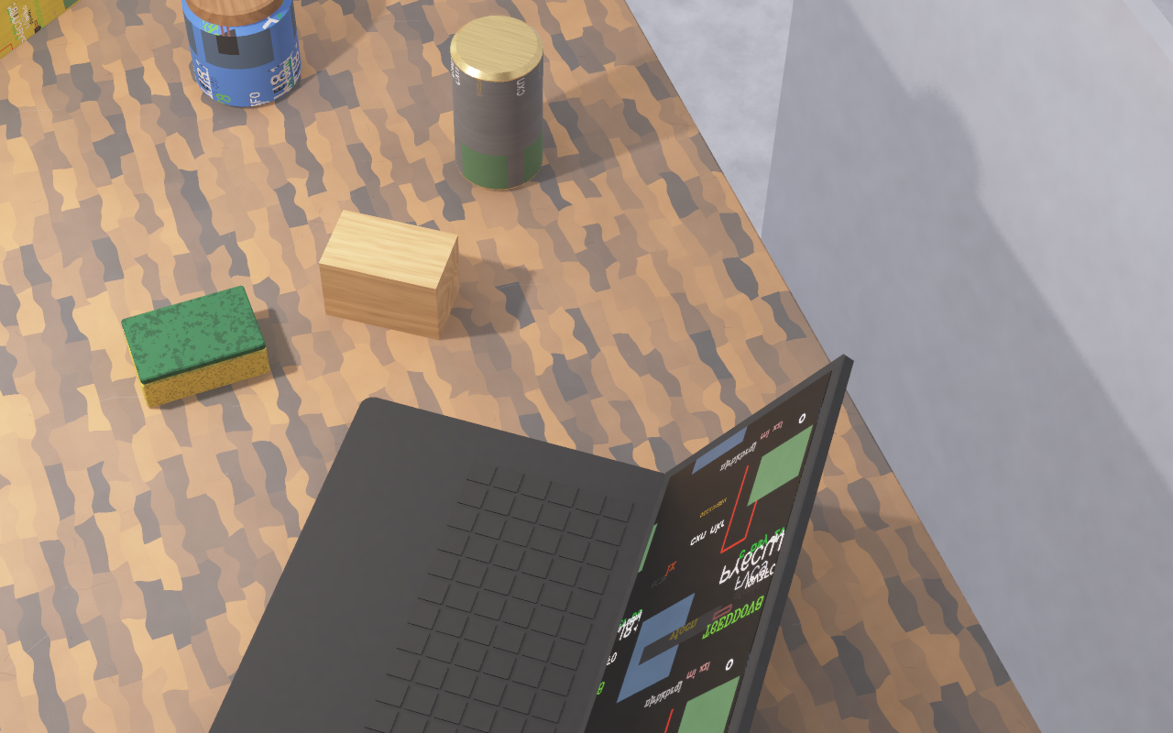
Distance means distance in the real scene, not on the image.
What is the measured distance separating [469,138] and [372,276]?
0.15 metres

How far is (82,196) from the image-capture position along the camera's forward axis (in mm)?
1490

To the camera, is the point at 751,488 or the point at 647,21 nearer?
the point at 751,488

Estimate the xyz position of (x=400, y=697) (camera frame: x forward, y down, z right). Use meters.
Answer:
(1.233, 0.204, -0.115)

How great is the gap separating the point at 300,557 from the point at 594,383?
9.58 inches

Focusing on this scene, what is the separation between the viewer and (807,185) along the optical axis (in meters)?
2.20

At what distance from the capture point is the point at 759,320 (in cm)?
143.3

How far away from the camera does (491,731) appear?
1.22 m

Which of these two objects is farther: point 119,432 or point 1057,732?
point 1057,732

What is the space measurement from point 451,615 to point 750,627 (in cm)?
25.1

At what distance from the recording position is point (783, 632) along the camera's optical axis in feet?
4.20

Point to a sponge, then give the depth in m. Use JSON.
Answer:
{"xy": [195, 345], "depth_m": 1.367}

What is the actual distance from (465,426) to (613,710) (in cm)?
25.3

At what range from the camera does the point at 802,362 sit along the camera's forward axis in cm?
141.1

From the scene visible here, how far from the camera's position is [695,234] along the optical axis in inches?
58.29

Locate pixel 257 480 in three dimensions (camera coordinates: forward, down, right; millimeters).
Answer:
(1342, 76, -220)

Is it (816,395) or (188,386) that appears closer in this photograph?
(816,395)

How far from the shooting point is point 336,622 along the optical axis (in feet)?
4.15
